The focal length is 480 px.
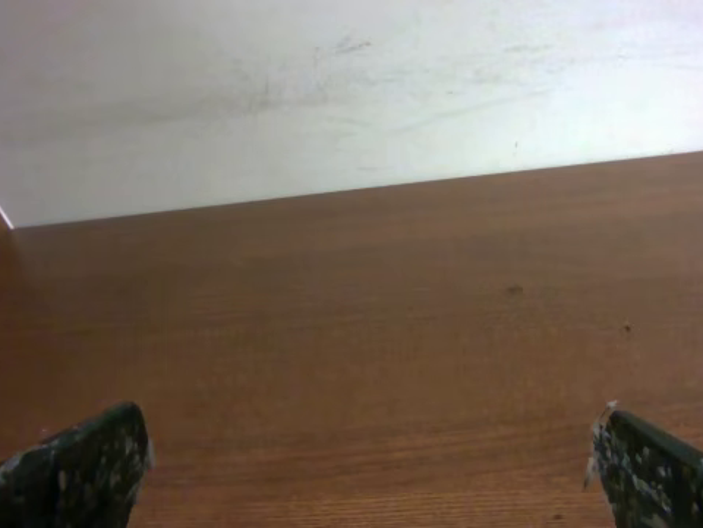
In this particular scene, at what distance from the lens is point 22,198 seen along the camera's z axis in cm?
66.9

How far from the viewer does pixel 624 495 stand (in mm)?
85

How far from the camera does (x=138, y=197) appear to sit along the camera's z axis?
2.146ft

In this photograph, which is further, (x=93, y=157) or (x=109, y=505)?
(x=93, y=157)

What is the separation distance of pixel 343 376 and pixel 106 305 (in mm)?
267

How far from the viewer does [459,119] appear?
56.6cm

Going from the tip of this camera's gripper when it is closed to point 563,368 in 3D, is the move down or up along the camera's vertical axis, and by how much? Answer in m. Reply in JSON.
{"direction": "down", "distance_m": 0.036}

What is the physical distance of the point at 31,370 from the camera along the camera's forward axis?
0.402m

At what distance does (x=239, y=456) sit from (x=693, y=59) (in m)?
0.613

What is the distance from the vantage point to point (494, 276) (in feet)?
1.343

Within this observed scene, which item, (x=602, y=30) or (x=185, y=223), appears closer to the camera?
(x=602, y=30)

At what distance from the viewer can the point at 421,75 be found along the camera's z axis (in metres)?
0.543

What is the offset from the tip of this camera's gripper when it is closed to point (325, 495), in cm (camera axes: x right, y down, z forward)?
(-1.9, 9.3, 16.7)

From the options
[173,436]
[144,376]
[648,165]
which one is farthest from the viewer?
[648,165]

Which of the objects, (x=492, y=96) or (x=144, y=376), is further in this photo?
(x=492, y=96)

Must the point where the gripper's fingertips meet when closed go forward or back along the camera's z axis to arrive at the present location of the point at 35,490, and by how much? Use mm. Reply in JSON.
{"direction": "back", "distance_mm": 28}

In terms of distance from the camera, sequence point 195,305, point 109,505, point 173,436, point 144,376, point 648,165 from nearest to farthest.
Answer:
1. point 109,505
2. point 173,436
3. point 144,376
4. point 195,305
5. point 648,165

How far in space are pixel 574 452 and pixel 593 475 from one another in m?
0.016

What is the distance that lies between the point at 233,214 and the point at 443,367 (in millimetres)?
377

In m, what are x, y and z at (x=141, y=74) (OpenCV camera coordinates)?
(-0.244, -0.222, 0.570)

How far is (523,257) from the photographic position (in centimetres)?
42.7

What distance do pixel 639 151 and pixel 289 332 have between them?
48.8 cm

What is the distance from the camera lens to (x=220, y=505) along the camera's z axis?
267mm

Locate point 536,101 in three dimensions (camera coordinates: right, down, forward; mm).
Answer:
(219, -192, 547)

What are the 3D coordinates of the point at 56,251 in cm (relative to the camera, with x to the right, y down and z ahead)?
(-35.8, -1.5, 60.0)

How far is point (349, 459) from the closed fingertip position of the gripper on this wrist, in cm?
20.0

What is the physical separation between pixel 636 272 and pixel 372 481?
279mm
